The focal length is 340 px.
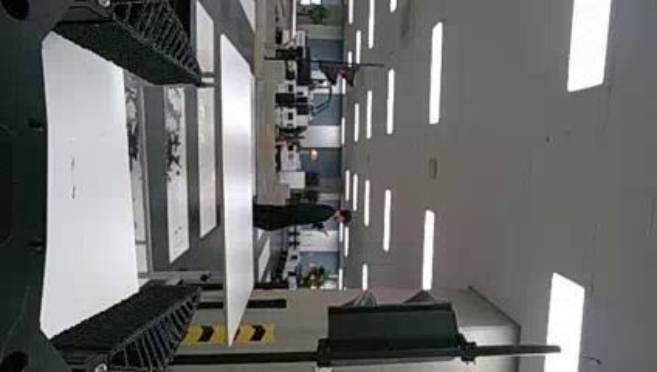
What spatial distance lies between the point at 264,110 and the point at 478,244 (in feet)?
17.13

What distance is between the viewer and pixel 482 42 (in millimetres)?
3235

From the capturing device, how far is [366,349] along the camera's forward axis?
1.79 meters

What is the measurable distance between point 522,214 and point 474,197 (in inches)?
30.31

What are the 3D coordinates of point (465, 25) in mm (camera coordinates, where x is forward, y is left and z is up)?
(3612, -1483, 1723)

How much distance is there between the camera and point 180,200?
109.40 inches

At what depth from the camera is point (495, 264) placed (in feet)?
9.73

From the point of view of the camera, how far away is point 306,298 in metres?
2.99

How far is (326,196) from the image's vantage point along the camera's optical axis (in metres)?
12.67

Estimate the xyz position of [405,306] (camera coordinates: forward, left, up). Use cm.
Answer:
(189.5, -43.3, -68.9)

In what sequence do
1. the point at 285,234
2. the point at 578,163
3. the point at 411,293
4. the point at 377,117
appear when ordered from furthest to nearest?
1. the point at 285,234
2. the point at 377,117
3. the point at 411,293
4. the point at 578,163

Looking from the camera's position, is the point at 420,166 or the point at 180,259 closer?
the point at 180,259

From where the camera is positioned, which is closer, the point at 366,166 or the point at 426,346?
the point at 426,346

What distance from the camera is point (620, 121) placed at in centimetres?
176.2

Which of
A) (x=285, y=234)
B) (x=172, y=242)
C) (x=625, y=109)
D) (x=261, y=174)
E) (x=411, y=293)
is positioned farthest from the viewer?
(x=285, y=234)

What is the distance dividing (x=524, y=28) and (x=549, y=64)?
47.5cm

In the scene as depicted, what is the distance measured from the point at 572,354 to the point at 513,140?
1557 millimetres

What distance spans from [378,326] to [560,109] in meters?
1.82

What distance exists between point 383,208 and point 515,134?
4765 millimetres

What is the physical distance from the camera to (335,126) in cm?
1240.8

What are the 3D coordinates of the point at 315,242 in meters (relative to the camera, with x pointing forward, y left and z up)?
(13.017, 0.514, -2.248)

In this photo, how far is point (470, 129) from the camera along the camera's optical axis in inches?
136.37

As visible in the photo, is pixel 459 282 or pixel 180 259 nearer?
pixel 180 259
